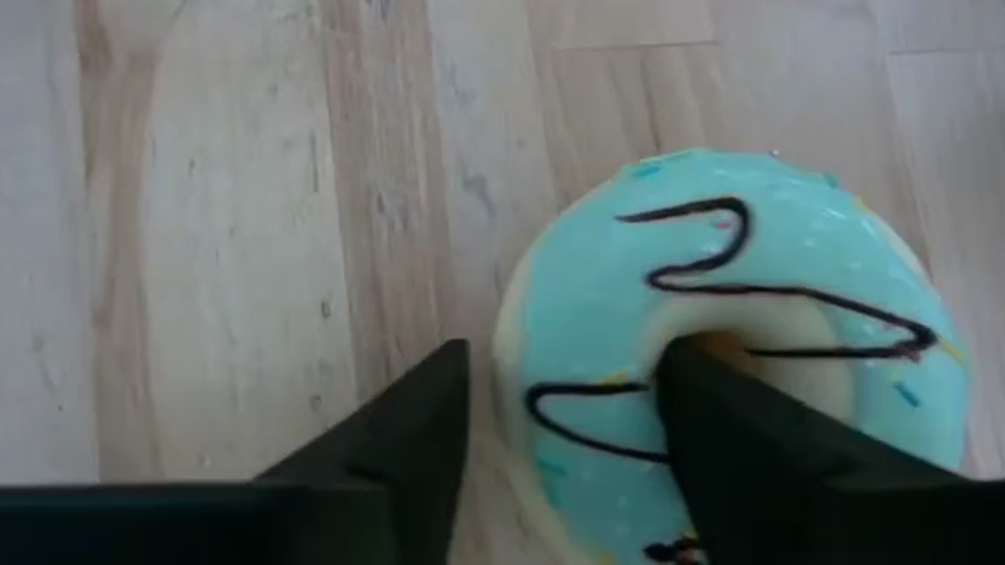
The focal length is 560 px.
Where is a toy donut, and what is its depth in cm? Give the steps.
Position in the image: (718, 246)
Endpoints: (503, 419), (923, 269)
Size in the image = √((923 - 503)² + (419 - 269)²) = 446 px
Actual size ≈ 7.9 cm
Depth = focal length × actual size / size in the image = 560 × 7.9 / 446 = 9.9 cm
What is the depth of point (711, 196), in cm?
9.5
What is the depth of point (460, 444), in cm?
9.3
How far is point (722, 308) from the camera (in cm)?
9.2
